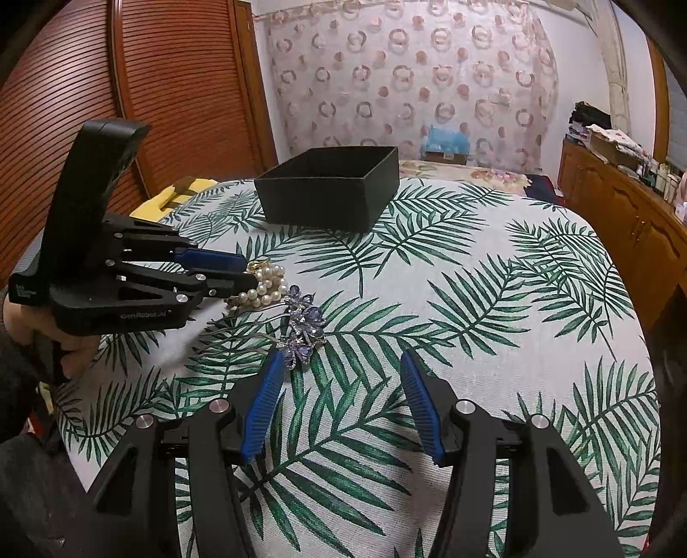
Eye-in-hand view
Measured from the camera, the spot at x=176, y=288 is 133 mm away.
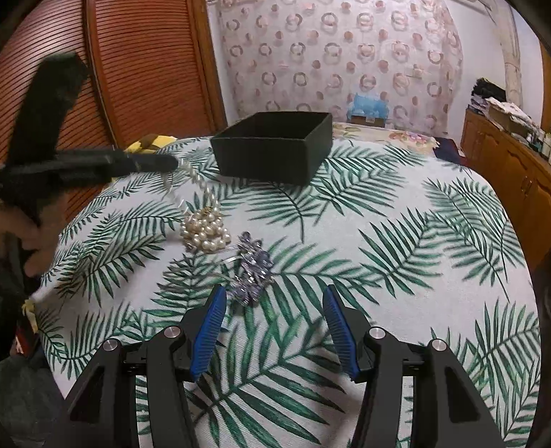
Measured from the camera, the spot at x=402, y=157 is 277 mm away.
